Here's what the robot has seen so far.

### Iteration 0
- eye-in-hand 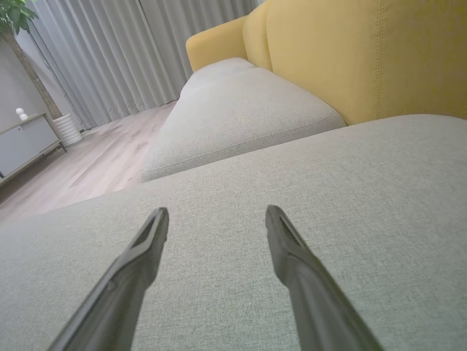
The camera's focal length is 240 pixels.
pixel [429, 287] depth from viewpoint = 16.8 cm

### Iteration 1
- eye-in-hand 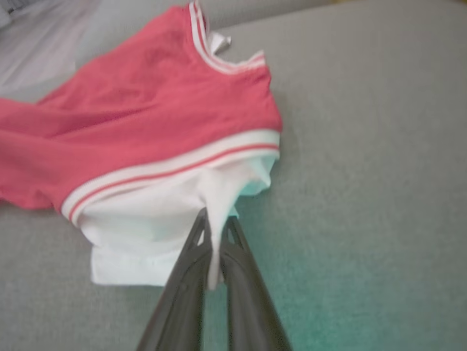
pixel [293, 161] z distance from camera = 16.4 cm
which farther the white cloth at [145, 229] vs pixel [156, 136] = Pixel [156, 136]
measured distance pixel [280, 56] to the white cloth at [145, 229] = 21.2 cm
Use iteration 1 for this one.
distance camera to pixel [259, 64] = 18.9 cm
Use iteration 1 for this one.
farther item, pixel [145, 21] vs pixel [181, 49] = Pixel [145, 21]
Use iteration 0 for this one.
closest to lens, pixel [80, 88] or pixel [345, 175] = Pixel [345, 175]
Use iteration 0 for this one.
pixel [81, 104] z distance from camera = 353.2 cm
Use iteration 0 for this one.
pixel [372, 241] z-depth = 20.9 cm
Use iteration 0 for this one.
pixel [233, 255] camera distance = 22.6 cm
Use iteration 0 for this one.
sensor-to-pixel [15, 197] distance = 183.9 cm
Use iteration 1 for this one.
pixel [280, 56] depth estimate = 24.9 cm
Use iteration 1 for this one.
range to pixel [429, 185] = 14.5 cm
